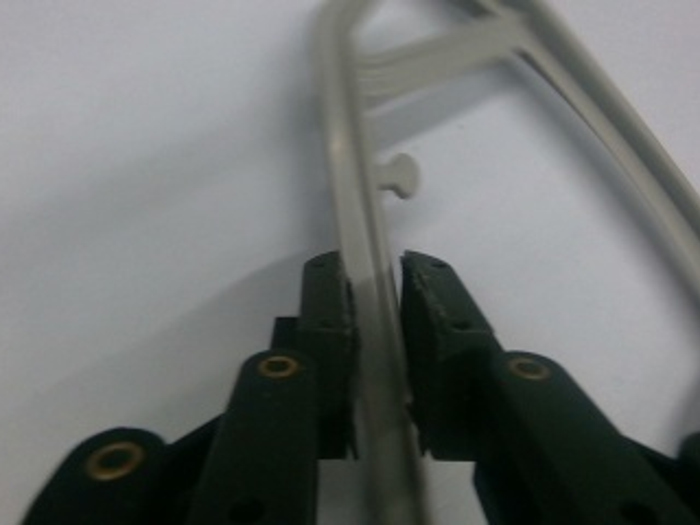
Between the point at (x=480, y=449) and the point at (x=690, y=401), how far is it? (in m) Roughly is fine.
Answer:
Roughly 0.07 m.
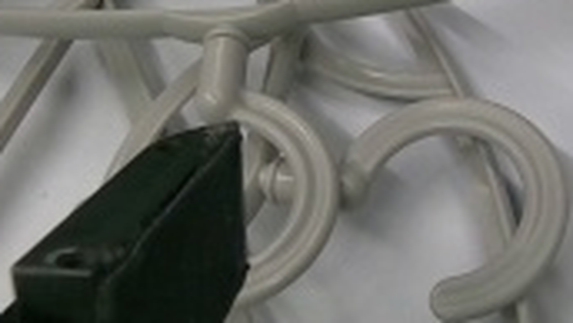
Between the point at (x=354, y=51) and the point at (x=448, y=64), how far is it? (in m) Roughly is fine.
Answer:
Roughly 0.04 m.
